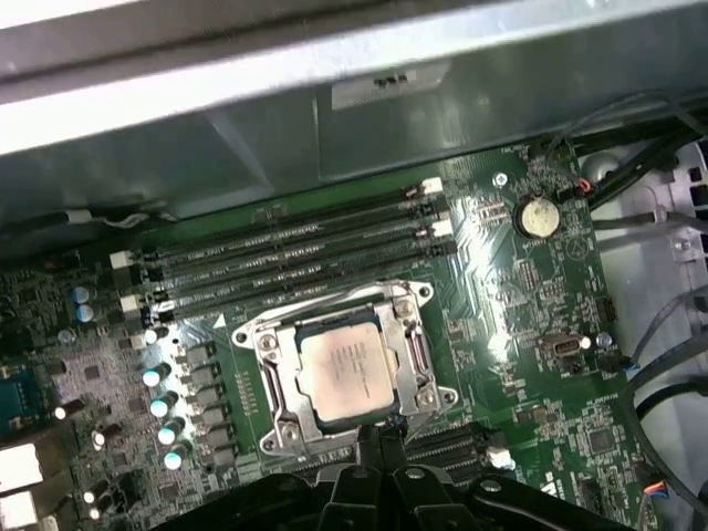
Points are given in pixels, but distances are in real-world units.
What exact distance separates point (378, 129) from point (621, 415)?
0.666 feet

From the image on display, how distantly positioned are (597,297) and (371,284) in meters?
0.122

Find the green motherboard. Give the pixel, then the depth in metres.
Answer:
(521, 300), 0.229 metres

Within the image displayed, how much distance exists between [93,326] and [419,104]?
187mm

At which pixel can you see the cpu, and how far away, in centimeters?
[346,372], 21.5 centimeters

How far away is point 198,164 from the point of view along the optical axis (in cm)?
14.4

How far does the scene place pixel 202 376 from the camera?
0.695ft

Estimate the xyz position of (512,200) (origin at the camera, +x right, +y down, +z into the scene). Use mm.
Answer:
(84, -37, 228)

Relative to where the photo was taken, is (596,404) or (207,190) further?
(596,404)

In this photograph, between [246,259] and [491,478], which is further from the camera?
[246,259]

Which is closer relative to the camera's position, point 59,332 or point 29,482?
point 29,482

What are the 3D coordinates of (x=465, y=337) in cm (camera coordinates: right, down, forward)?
(5.8, 3.4, 22.7)

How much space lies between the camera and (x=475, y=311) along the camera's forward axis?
228 mm

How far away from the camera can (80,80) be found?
69 mm

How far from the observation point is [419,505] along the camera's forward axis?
0.092m

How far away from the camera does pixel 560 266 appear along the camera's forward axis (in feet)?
0.756

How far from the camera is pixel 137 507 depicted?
0.714 ft

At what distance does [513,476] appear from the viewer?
219mm

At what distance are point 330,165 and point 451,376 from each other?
0.406ft
